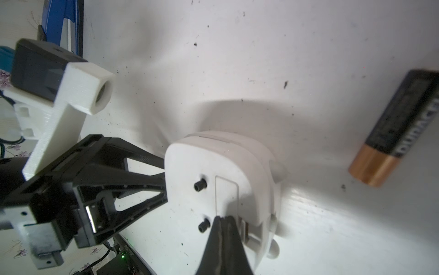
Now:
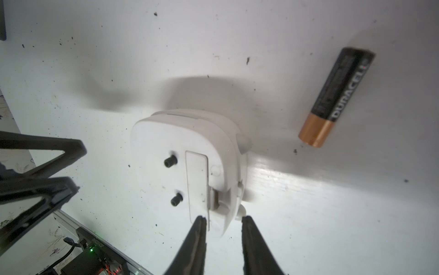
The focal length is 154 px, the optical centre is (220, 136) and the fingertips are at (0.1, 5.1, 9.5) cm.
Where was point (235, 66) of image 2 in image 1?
[271, 91]
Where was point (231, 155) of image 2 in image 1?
[263, 183]
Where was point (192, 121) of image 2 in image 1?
[223, 145]
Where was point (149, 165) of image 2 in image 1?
[179, 186]
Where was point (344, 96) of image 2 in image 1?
[415, 128]
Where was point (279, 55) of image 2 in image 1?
[323, 78]
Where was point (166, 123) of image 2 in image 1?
[197, 147]
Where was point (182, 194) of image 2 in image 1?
[210, 221]
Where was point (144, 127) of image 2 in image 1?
[177, 148]
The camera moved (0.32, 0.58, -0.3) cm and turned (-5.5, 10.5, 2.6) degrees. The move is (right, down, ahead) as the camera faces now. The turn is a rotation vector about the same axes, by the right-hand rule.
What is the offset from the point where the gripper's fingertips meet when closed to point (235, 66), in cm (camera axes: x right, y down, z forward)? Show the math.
Match in image 1: (271, 91)
Lens distortion: small
With the camera's turn undone = (271, 91) rotated by (5.5, -10.5, -2.6) degrees = (240, 75)
Disparity in y = 75 - 66 = 9 px, too small to triangulate
Depth: about 10.7 cm
Right of the camera: about 1.0 cm
Down from the camera: about -4.5 cm
From the fingertips = (right, down, depth) - fingertips = (1.0, -4.5, 10.7) - (0.1, 5.1, 9.5) = (0.9, -9.6, 1.2) cm
Between the fingers? no
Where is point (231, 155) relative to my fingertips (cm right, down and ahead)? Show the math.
Match in image 1: (263, 183)
Lens distortion: small
With the camera's turn undone = (263, 183) rotated by (5.5, -10.5, -2.6) degrees = (235, 165)
Disparity in y = 165 - 155 = 10 px
Pixels from centre = 165 - 136 = 29 px
Depth = (focal length * move down - pixels from centre * move ahead) / disparity = (154 * 0.58 - 29 * (-0.3)) / 10 = (89.32 - (-8.7)) / 10 = 98.02 / 10 = 9.8 cm
Right of the camera = (x - centre x) * depth / focal length = (231 - 220) * 9.8 / 154 = 0.7 cm
Down from the camera = (y - centre y) * depth / focal length = (155 - 136) * 9.8 / 154 = 1.2 cm
From the fingertips = (right, down, depth) - fingertips = (0.7, 1.2, 9.8) - (0.1, 5.1, 9.5) = (0.6, -3.9, 0.3) cm
Between the fingers? no
